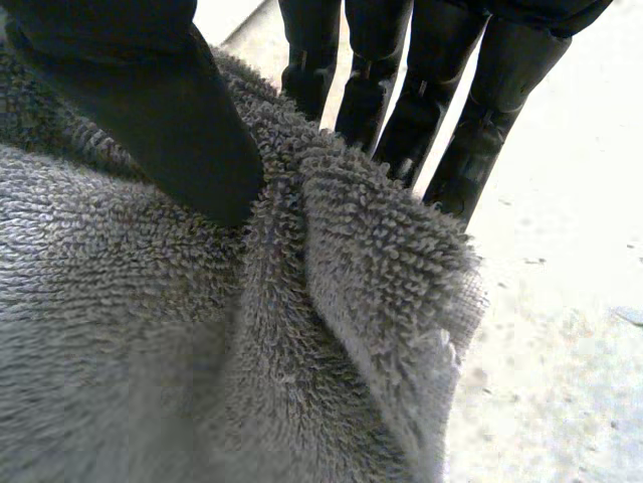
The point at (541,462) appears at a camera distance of 43.8 cm.
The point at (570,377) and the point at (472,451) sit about 14.4 cm from each other.
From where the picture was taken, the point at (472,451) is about 45.9 cm away.
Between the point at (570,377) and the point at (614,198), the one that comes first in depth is the point at (570,377).
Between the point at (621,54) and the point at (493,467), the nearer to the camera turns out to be the point at (493,467).
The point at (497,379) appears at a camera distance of 48.1 cm.
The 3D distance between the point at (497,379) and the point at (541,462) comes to 9.3 cm.
